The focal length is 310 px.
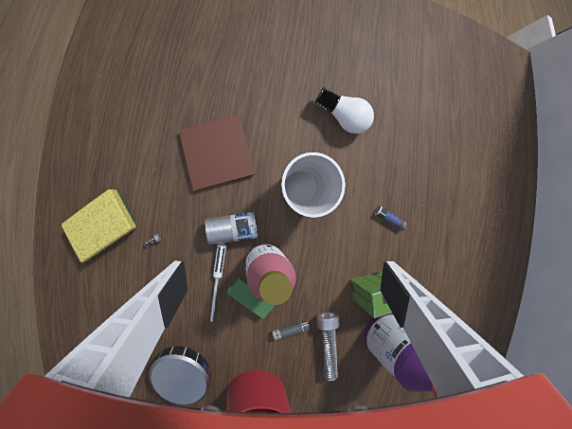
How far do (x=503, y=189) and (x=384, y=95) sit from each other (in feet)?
0.922

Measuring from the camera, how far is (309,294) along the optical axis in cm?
42.0

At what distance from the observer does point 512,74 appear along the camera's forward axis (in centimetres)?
46.3

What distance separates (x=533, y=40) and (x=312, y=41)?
1240mm

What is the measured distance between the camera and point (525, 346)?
0.447 m

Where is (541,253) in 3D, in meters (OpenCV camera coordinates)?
(0.487, 0.076, 0.455)

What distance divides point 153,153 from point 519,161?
2.038ft

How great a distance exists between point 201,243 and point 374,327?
0.266m

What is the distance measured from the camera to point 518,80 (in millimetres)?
466

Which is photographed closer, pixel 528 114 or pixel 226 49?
pixel 226 49

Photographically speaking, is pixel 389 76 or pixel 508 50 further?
pixel 508 50

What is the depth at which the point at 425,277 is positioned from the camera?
44.6cm

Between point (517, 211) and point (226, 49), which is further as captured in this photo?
point (517, 211)

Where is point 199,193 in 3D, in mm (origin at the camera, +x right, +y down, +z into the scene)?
(-112, -27, 393)

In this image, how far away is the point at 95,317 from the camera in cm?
37.7

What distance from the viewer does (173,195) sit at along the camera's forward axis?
0.388 m

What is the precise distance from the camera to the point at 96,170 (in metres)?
0.370

